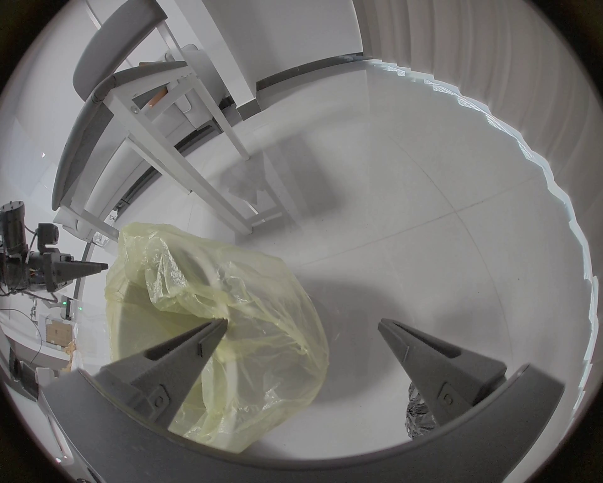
**Question:** which one closer to camera, the surface at 365,96 or the surface at 339,173?
**Answer:** the surface at 339,173

**Question:** Report the point-to-point distance between the surface at 409,337 and the surface at 365,96.
**Answer:** approx. 99.1 centimeters

**Question:** Could you work out the distance between the surface at 435,325 and the surface at 299,239?
**Answer:** approx. 33.5 centimeters

**Question:** Looking at this photo, what's the depth of the surface at 409,337?
**Answer:** approx. 6.4 centimeters

**Question:** Give me the range from the camera to the surface at 299,239.
**Answer:** approx. 38.2 centimeters

**Question:** Report the depth difference of the surface at 277,125 with respect to the surface at 386,179.
**Answer:** approx. 30.6 centimeters

